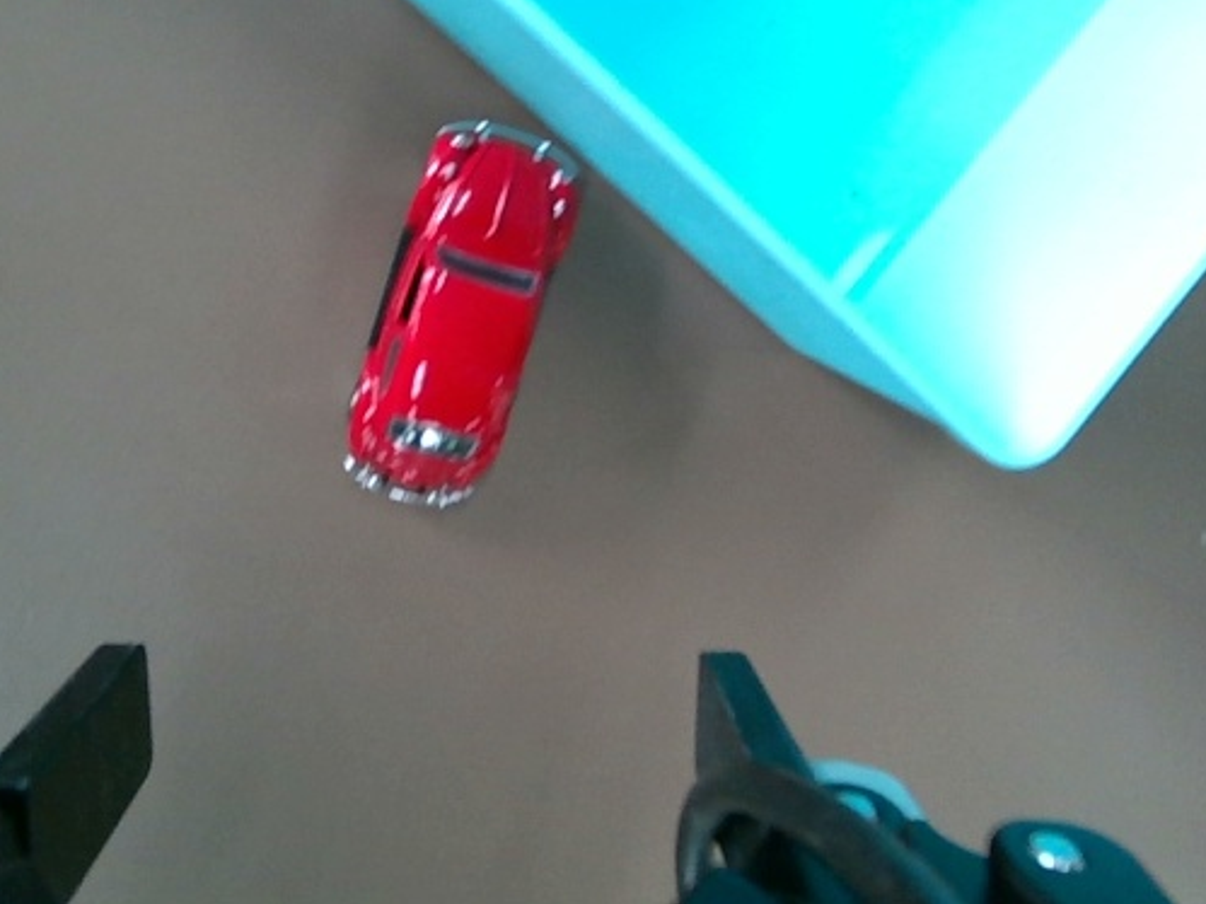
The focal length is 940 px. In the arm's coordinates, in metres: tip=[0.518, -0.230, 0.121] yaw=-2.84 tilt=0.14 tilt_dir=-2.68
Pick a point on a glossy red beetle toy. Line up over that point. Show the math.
Glossy red beetle toy: at (424, 429)
Where the gripper would land: (397, 493)
Gap right in the picture ~ 0.007 m
Gap up in the picture ~ 0.023 m
Picture right, in the arm's axes = (cos(yaw), sin(yaw)) = (cos(-2.84), sin(-2.84)) = (-0.955, -0.297)
Picture up, in the arm's axes = (-sin(yaw), cos(yaw)) = (0.297, -0.955)
Move = gap right * picture right + gap up * picture up = 0.007 * (-0.955, -0.297) + 0.023 * (0.297, -0.955) = (0.000, -0.024) m
Goal = tip + move = (0.518, -0.230) + (0.000, -0.024) = (0.518, -0.254) m
Length of the move = sqrt(0.000**2 + (-0.024)**2) = 0.024 m
Lined up to begin with (within 0.02 m)? 0.024 >= 0.02, so no
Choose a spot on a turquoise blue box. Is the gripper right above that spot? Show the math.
Turquoise blue box: at (897, 18)
Where the gripper would land: (397, 493)
Gap right in the picture ~ 0.164 m
Gap up in the picture ~ 0.145 m
Picture right, in the arm's axes = (cos(yaw), sin(yaw)) = (cos(-2.84), sin(-2.84)) = (-0.955, -0.297)
Picture up, in the arm's axes = (-sin(yaw), cos(yaw)) = (0.297, -0.955)
Move = gap right * picture right + gap up * picture up = 0.164 * (-0.955, -0.297) + 0.145 * (0.297, -0.955) = (-0.114, -0.187) m
Goal = tip + move = (0.518, -0.230) + (-0.114, -0.187) = (0.404, -0.417) m
Length of the move = sqrt((-0.114)**2 + (-0.187)**2) = 0.219 m
Lined up (within 0.02 m)? 0.219 >= 0.02, so no
